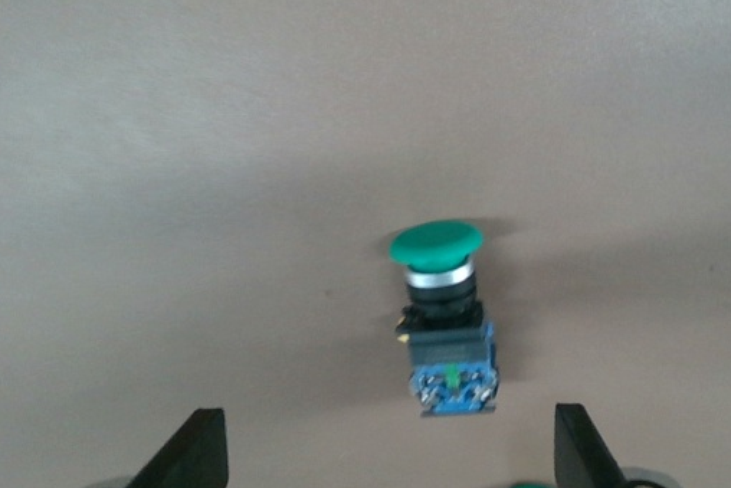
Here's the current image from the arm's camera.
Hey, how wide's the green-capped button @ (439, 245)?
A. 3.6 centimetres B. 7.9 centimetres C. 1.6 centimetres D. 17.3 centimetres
A. 3.6 centimetres
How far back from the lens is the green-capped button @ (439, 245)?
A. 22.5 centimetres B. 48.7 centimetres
A. 22.5 centimetres
